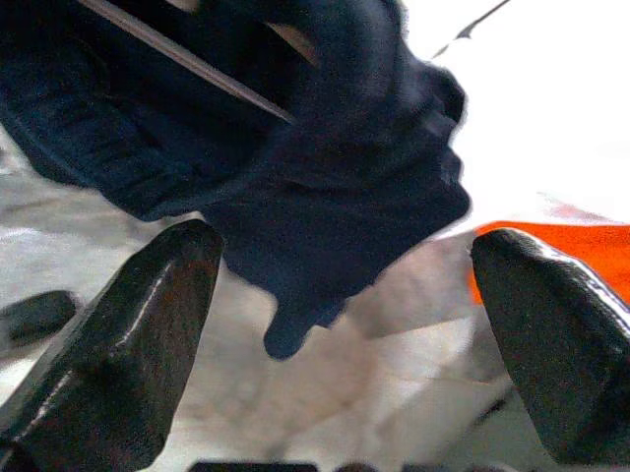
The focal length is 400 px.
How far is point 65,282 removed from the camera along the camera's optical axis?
66.3 centimetres

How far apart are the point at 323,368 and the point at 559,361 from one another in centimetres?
83.0

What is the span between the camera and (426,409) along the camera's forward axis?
0.920m

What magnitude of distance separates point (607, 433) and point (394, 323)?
2.887 ft

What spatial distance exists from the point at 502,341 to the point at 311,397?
2.687 feet

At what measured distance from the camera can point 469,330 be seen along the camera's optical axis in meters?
0.983

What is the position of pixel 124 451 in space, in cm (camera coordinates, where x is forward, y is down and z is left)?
(6.1, 3.4, 2.9)

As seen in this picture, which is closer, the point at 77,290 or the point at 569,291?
the point at 569,291

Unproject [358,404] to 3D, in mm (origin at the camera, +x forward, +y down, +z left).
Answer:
(871, 380, -97)

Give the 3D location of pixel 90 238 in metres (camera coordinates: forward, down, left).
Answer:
(0.683, 0.012, 0.388)

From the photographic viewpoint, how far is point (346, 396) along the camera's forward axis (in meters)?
0.864

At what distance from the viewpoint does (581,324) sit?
62mm

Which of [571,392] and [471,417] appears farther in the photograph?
[471,417]

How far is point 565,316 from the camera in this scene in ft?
0.215

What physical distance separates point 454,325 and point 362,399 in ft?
0.948

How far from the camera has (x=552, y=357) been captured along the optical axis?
7.0cm

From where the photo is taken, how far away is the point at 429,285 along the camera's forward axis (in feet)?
3.126

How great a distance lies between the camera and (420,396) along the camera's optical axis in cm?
91.9

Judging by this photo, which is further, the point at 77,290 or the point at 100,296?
the point at 77,290

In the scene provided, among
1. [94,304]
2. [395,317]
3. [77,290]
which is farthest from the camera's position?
[395,317]

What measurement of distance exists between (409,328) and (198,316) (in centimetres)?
89.5

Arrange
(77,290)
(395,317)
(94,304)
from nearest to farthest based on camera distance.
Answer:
1. (94,304)
2. (77,290)
3. (395,317)

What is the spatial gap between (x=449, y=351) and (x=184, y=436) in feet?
2.015
